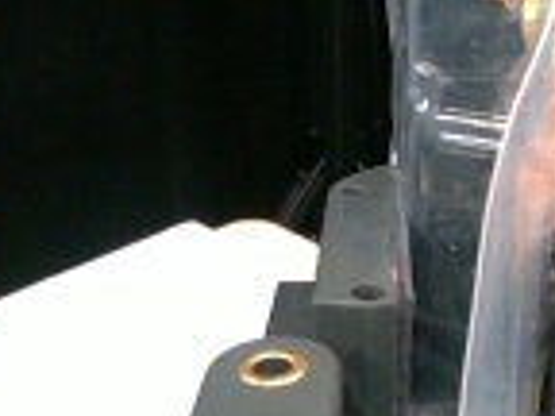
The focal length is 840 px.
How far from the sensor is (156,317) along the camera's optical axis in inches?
19.57

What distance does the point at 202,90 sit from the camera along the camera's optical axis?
128.5cm

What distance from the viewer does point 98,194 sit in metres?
1.207

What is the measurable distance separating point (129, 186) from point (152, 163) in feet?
0.159

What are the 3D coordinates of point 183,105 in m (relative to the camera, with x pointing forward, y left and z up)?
(1.266, 0.134, 0.151)

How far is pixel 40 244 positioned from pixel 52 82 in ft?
0.715

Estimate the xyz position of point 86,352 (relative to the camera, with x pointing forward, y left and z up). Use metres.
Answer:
(0.471, 0.101, -0.078)

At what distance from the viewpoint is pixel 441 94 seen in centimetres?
8.2

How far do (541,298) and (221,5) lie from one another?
4.045ft

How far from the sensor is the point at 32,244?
116.3 centimetres

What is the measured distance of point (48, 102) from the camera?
44.08 inches

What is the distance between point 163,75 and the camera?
1230mm

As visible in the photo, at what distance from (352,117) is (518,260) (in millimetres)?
1382

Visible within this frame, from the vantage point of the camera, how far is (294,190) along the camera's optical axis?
57.94 inches
